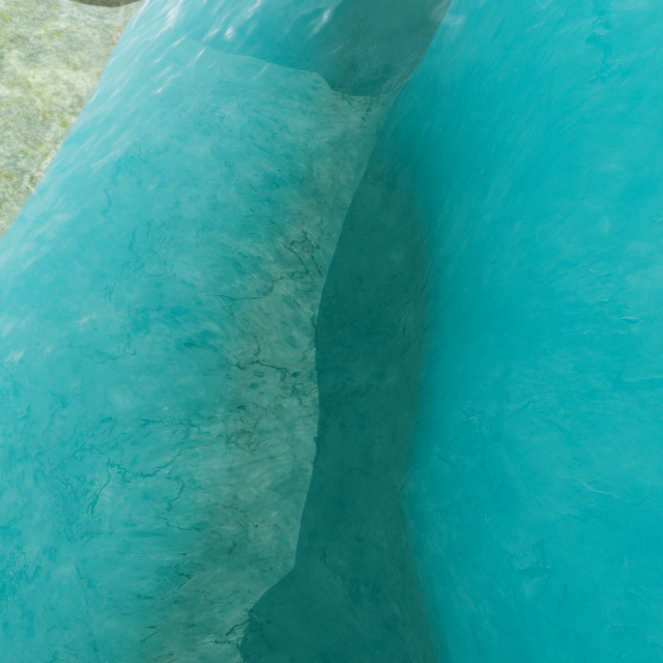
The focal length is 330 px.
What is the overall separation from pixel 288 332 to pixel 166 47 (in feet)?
33.5

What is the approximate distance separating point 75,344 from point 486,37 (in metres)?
11.3

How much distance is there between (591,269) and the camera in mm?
3580

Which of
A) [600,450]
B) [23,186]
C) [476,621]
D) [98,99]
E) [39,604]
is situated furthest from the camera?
[98,99]

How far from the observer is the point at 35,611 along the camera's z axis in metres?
7.07

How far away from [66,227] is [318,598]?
12129 mm

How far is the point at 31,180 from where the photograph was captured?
8.91m

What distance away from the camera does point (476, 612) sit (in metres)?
4.06

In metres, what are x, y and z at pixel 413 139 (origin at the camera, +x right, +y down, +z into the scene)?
(2.20, -5.14, 8.86)

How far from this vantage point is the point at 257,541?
28.7 ft

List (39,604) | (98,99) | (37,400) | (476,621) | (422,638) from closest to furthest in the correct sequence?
1. (476,621)
2. (422,638)
3. (39,604)
4. (37,400)
5. (98,99)

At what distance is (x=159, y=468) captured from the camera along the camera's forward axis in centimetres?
776

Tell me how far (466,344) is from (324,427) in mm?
5422

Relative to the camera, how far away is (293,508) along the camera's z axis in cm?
898

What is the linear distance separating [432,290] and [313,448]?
5.32 metres

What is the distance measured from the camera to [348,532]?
8.39 m

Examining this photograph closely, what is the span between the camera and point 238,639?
8773mm

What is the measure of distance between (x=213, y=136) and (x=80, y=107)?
153 inches

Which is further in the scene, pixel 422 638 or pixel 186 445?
pixel 186 445

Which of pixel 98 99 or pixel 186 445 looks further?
pixel 98 99

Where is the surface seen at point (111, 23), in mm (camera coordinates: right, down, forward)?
(-7170, -10038, 10797)

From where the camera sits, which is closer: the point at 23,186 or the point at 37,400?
the point at 37,400

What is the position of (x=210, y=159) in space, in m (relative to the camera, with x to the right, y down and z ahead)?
(-3.56, -5.09, 9.78)
